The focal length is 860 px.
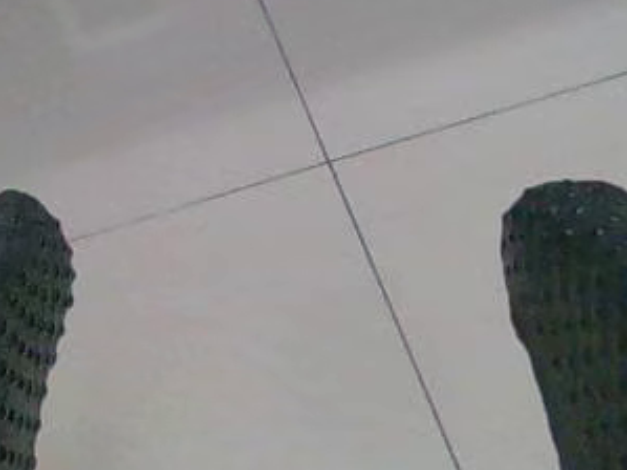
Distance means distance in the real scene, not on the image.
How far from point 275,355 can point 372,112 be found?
13.37 inches

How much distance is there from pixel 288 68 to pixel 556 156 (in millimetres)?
355

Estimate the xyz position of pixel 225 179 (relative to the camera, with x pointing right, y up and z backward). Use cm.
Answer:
(-10.7, 6.7, -103.2)

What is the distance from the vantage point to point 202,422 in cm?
86.6

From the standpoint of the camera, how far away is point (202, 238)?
98.7 cm

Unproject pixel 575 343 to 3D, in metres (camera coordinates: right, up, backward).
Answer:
(0.025, -0.010, -0.088)

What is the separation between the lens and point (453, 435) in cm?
83.6

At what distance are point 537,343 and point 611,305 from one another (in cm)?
2.2

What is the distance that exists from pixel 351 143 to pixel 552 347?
37.57 inches

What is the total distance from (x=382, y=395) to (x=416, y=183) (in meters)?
0.257

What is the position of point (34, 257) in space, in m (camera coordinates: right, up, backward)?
(-0.029, -0.002, -0.088)

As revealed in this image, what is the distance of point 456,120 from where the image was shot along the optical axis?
104.2 cm

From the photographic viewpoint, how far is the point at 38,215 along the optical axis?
95 millimetres

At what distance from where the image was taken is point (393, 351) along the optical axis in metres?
0.889

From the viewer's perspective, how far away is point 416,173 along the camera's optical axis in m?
1.007

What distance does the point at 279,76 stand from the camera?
3.670 ft

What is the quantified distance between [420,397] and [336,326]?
4.40 inches

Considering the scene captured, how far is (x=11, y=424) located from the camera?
0.258ft
